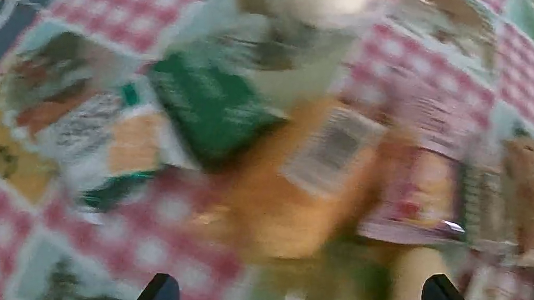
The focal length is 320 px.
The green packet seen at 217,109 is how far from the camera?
0.153 m.

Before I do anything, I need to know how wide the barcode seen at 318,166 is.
0.020 m.

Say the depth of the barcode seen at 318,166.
0.136 m.

